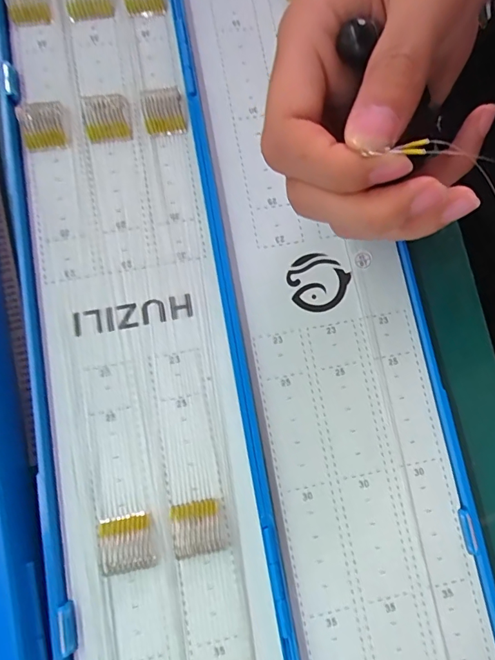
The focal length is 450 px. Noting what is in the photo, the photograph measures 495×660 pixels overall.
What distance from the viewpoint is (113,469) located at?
20.5 cm

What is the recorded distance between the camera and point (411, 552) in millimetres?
182

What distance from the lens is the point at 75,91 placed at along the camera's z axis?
0.249 meters

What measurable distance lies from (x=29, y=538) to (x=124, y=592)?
44 millimetres

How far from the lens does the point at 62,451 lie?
21.1cm

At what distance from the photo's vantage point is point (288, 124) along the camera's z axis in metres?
0.145

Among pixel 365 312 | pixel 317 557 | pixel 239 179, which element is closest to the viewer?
pixel 317 557

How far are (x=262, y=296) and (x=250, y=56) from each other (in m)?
0.131

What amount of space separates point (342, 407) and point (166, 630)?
116 millimetres

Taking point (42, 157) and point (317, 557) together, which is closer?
point (317, 557)

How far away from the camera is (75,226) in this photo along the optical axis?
9.12 inches

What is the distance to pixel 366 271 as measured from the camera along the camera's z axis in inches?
8.30

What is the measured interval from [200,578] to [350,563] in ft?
0.207

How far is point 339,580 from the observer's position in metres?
0.184

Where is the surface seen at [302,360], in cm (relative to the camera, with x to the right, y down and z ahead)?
(2.7, 1.5, 20.6)

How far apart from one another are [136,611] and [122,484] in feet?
0.167

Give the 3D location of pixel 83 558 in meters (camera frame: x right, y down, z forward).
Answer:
(-0.065, 0.096, 0.199)

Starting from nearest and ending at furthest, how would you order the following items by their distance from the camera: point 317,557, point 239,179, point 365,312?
1. point 317,557
2. point 365,312
3. point 239,179

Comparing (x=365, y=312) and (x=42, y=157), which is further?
(x=42, y=157)

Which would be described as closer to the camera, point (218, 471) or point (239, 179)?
point (218, 471)

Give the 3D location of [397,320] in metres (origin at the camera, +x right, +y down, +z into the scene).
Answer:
(0.073, -0.004, 0.205)

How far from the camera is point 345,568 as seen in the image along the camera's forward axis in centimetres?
18.4

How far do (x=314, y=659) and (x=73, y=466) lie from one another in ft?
0.425
